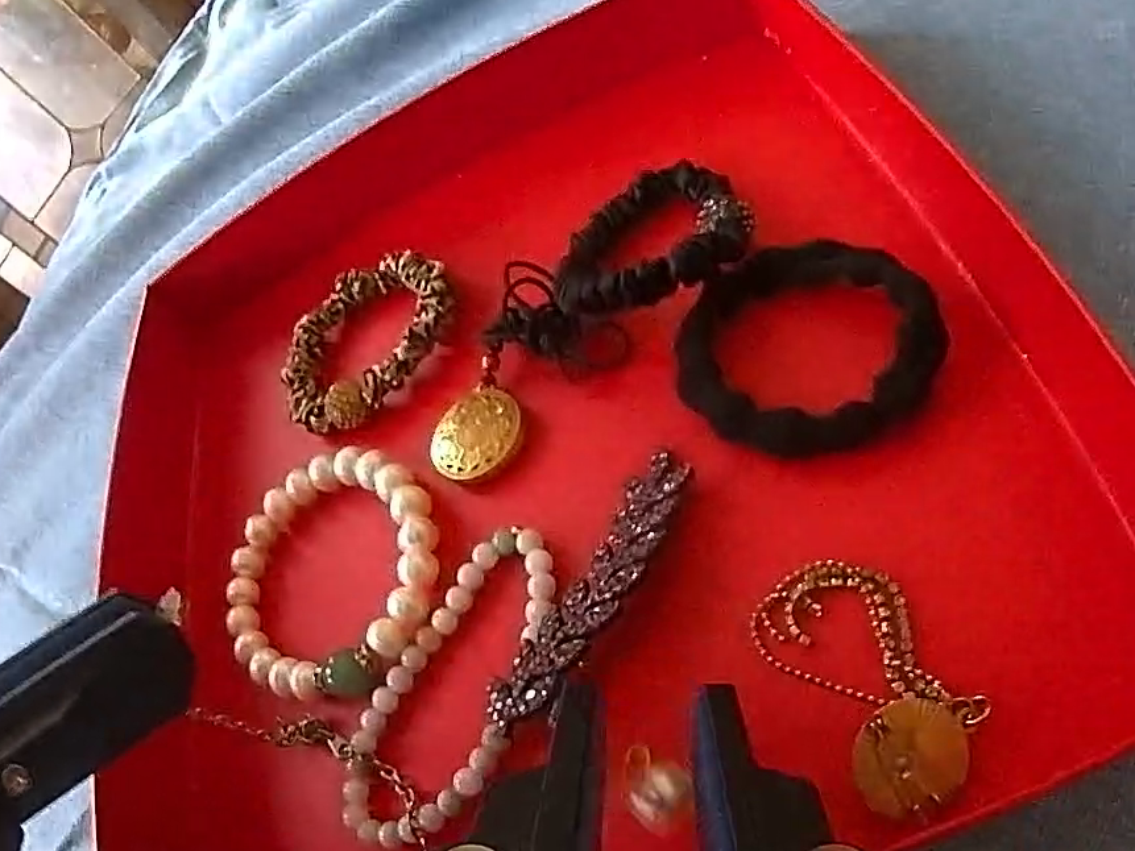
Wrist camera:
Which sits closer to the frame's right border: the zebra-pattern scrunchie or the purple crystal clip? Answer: the purple crystal clip
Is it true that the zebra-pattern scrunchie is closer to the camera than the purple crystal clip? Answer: no
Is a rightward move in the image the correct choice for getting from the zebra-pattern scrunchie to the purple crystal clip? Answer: yes
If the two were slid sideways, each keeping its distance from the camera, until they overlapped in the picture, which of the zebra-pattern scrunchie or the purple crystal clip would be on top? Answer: the purple crystal clip
